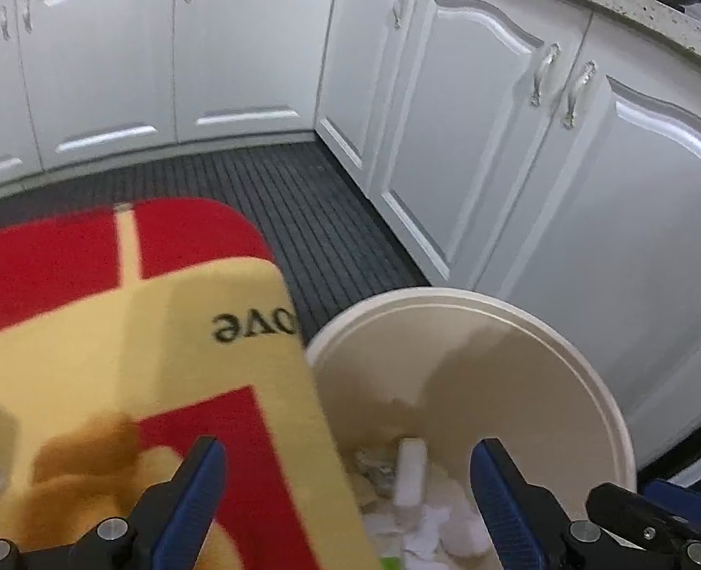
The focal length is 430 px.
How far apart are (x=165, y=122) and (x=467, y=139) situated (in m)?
0.923

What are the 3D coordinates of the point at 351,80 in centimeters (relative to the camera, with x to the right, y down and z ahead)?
(0.3, -57.3, 110.7)

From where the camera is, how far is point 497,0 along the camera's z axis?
56.9cm

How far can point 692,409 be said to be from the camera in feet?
1.282

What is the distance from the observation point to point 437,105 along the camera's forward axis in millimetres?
792

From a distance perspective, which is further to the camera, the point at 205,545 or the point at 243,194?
the point at 243,194

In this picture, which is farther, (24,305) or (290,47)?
(290,47)

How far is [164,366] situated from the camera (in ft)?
0.595

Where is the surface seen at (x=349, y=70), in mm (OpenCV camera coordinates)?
(-1, -604, 1103)

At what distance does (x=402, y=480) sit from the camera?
412 millimetres

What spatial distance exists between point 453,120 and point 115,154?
39.77 inches

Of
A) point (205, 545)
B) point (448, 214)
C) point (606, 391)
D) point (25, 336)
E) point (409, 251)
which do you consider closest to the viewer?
point (205, 545)

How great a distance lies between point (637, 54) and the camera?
15.12 inches

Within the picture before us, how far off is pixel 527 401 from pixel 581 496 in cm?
10.4

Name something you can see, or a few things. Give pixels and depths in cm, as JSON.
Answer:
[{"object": "dark ribbed floor", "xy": [312, 219], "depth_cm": 112.4}, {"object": "bin", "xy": [563, 373], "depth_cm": 32.7}]

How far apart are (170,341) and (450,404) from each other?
1.011ft

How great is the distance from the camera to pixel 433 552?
39.2 cm

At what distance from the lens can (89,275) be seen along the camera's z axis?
212 millimetres
